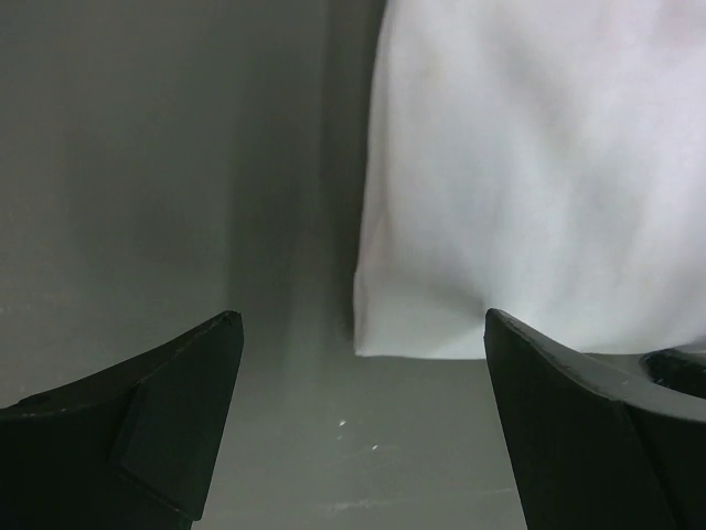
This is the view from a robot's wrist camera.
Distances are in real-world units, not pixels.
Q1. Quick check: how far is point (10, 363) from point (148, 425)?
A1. I get 0.10 m.

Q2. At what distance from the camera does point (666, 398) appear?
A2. About 0.07 m from the camera.

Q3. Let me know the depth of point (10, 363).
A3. Point (10, 363) sits about 0.15 m away.

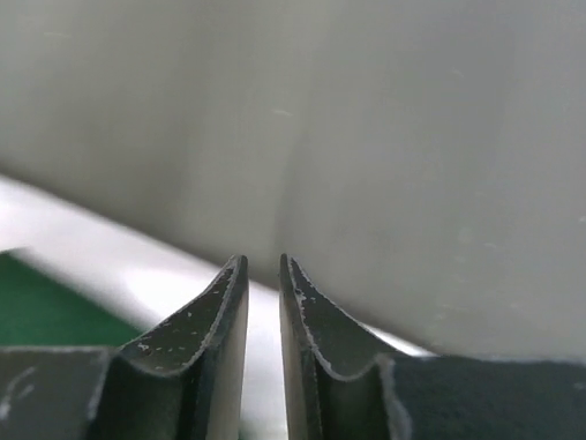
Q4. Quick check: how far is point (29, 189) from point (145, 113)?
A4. I get 0.07 m.

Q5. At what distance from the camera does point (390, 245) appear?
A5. About 0.20 m from the camera.

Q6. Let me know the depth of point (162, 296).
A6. Point (162, 296) sits about 0.19 m away.

